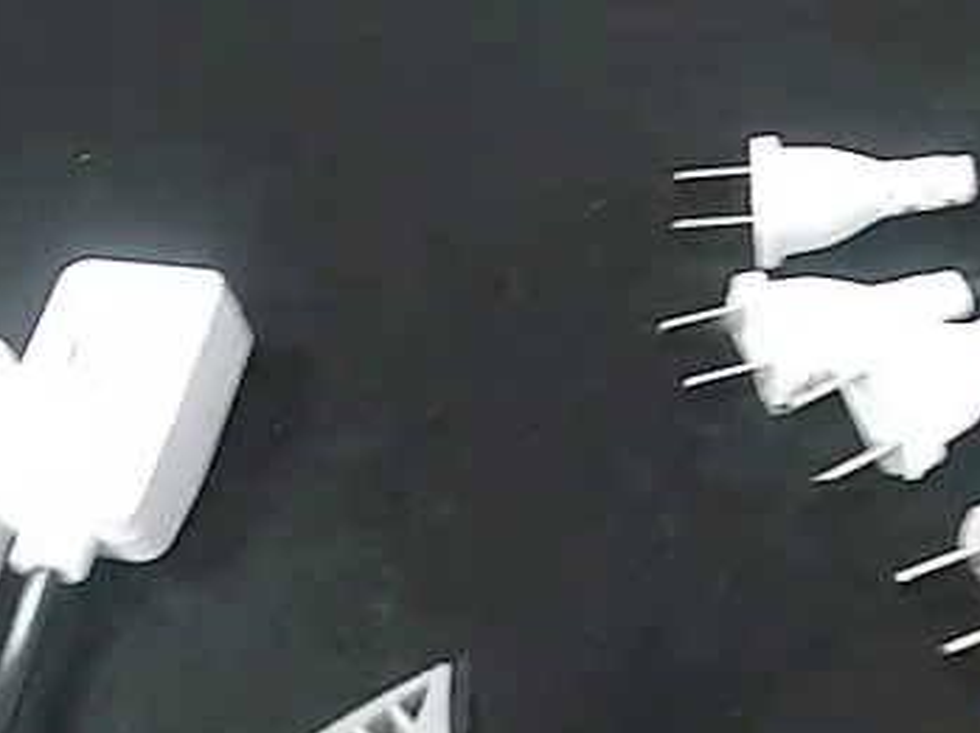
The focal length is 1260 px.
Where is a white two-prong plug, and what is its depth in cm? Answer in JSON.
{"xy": [928, 391], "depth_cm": 22.1}
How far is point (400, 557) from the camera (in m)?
0.227
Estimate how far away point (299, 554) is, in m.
0.228
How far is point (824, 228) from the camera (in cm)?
24.5
